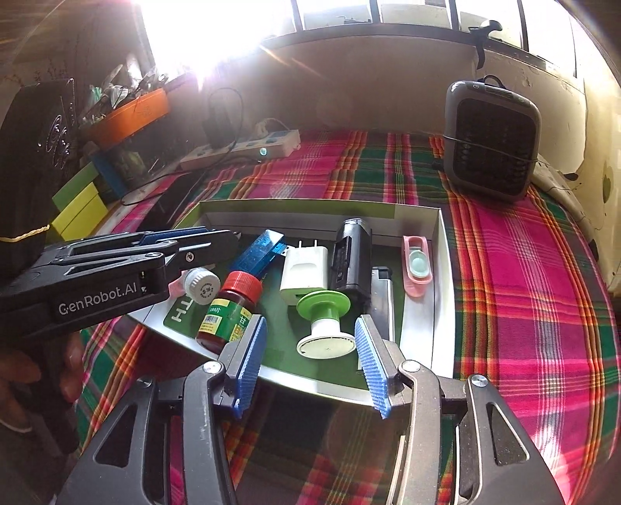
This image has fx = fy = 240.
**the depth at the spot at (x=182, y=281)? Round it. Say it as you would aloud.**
nineteen centimetres

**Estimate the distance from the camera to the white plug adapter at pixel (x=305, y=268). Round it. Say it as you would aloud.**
seventeen centimetres

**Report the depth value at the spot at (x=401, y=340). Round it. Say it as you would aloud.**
fourteen centimetres

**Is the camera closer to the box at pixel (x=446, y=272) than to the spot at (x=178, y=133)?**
yes

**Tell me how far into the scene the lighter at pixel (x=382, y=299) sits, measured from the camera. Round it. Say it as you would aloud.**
fifteen centimetres

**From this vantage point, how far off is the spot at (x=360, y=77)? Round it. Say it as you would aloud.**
thirty-two centimetres

